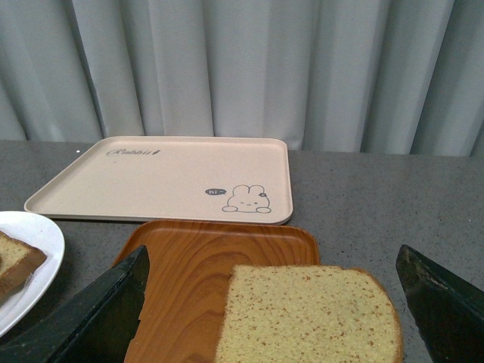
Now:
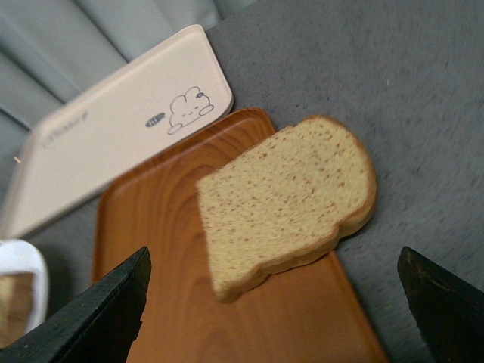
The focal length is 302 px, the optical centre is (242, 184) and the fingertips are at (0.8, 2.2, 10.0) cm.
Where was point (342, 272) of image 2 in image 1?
out of view
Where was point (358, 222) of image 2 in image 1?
out of view
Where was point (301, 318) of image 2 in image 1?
out of view
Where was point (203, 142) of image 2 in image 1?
[250, 234]
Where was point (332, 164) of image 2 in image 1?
[367, 320]
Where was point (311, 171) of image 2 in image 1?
[346, 315]
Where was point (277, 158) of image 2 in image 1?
[318, 287]
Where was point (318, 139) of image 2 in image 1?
[360, 292]
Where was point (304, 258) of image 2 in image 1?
out of view
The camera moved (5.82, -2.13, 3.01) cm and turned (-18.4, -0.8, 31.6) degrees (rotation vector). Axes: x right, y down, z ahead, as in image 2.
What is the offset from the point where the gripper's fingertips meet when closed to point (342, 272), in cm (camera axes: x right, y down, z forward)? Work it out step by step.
Match in image 1: out of view, so can't triangulate
Depth: about 20.0 cm
Right of the camera = (x - centre x) * depth / focal length = (342 - 242) * 20.0 / 302 = 6.6 cm
Down from the camera = (y - centre y) * depth / focal length = (272 - 184) * 20.0 / 302 = 5.8 cm
Offset = (right, down, depth) - fingertips = (6.6, 5.8, 20.0) - (0.8, 2.2, 10.0) = (5.8, 3.6, 10.0) cm
Between the fingers? no
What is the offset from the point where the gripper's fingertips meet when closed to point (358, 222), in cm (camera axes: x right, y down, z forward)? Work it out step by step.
Match in image 1: out of view, so can't triangulate
Depth: about 19.5 cm
Right of the camera = (x - centre x) * depth / focal length = (358 - 242) * 19.5 / 302 = 7.5 cm
Down from the camera = (y - centre y) * depth / focal length = (222 - 184) * 19.5 / 302 = 2.5 cm
Offset = (right, down, depth) - fingertips = (7.5, 2.5, 19.5) - (0.8, 2.2, 10.0) = (6.7, 0.3, 9.5) cm
Between the fingers? no
